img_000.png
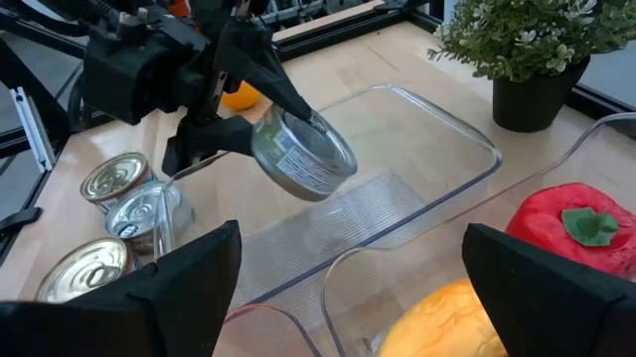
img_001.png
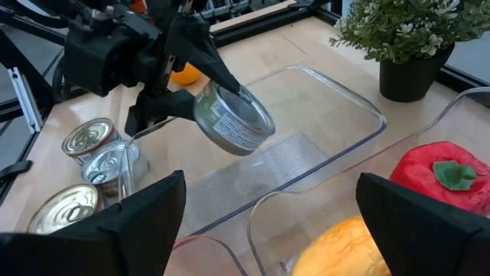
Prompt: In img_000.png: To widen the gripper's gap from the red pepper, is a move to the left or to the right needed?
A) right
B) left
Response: B)

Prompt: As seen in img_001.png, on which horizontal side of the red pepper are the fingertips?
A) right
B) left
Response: B)

